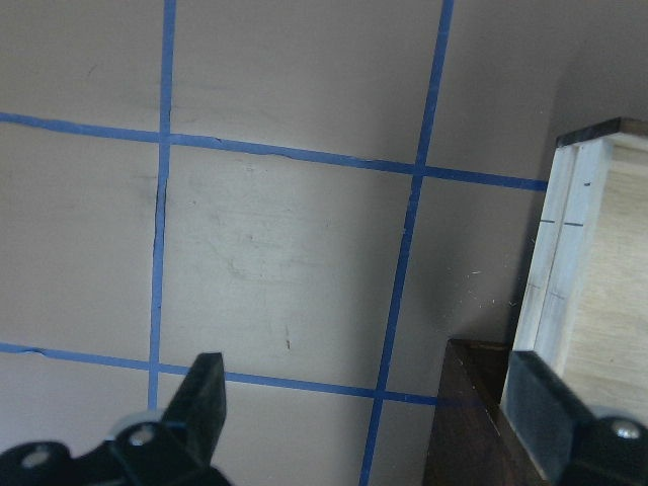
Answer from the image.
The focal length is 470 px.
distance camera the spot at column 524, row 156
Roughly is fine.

44 cm

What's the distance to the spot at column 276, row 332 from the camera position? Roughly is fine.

48 cm

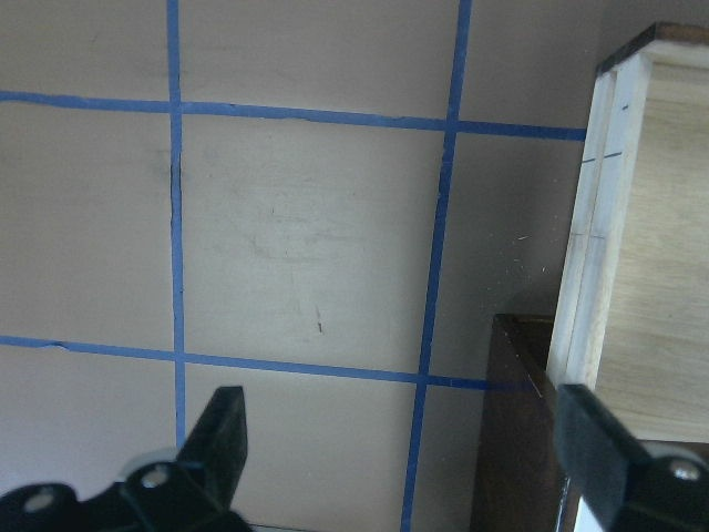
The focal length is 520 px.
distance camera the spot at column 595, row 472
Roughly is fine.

12 cm

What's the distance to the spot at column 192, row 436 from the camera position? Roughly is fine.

12 cm

